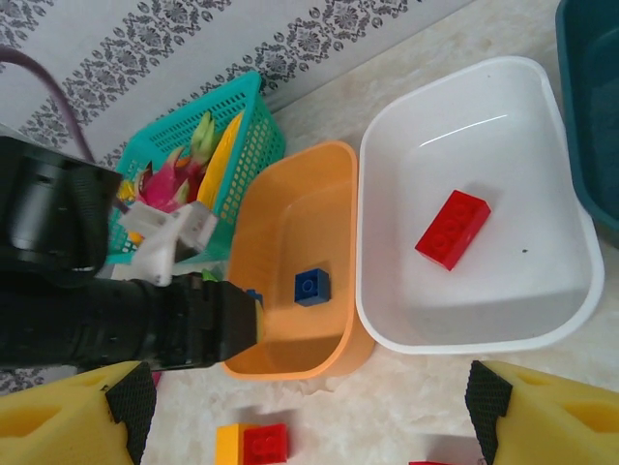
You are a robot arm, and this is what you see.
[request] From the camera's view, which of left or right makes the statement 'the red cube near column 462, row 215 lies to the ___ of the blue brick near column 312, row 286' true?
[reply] right
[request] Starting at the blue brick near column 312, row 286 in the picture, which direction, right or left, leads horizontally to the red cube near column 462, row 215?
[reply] right
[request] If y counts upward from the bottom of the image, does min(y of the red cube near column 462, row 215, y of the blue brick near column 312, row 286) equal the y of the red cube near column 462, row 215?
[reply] no
